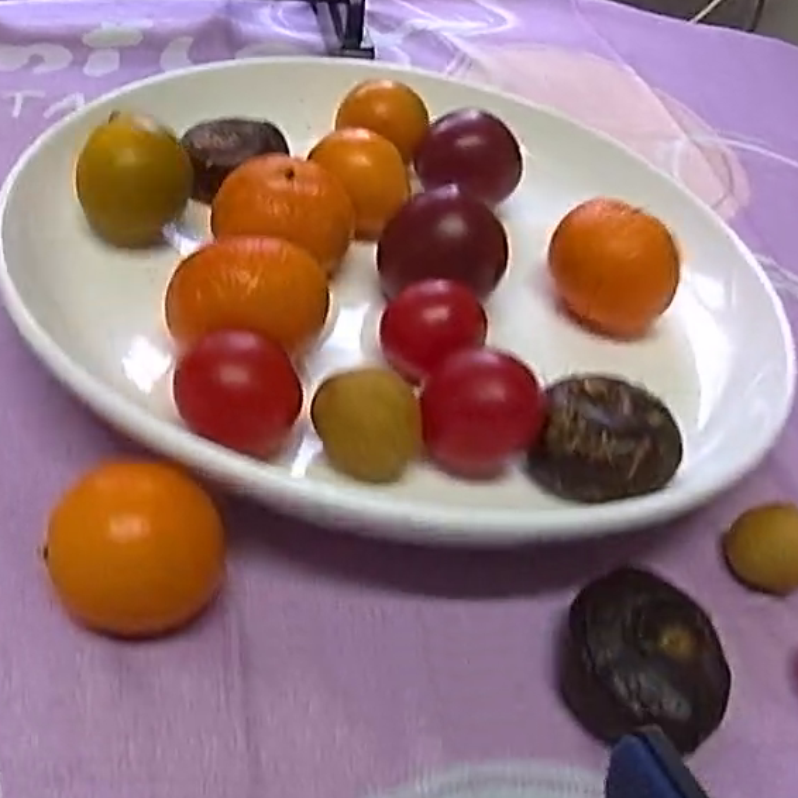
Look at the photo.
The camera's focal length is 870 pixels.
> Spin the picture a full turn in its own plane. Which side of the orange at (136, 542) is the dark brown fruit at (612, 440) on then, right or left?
right
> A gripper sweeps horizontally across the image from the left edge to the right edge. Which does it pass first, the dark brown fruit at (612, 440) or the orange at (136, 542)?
the orange
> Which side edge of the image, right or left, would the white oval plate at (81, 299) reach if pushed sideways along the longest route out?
right
